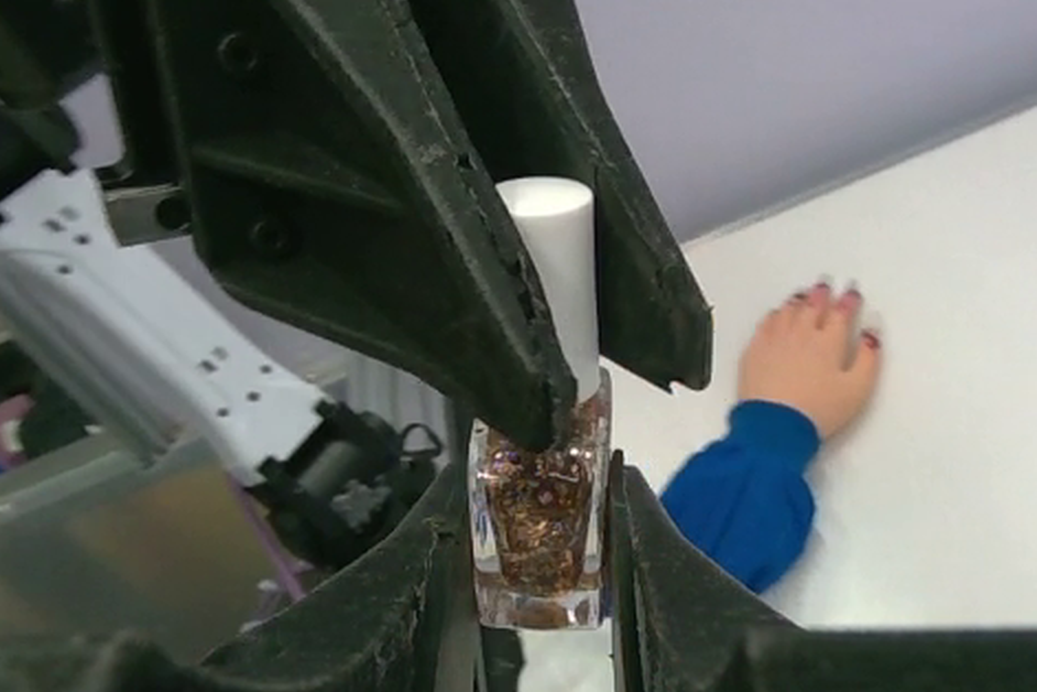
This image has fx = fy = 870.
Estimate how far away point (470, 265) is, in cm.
10.4
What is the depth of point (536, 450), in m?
0.109
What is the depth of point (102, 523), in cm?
77.8
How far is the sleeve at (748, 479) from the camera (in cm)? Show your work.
Real size ≈ 7.4 cm
Edges: (710, 445), (809, 533)
Apparent size = √((809 - 710)² + (533 - 445)²) = 132 px
Distance from the camera = focal length × real size / apparent size = 870 × 7.4 / 132 = 48.8 cm
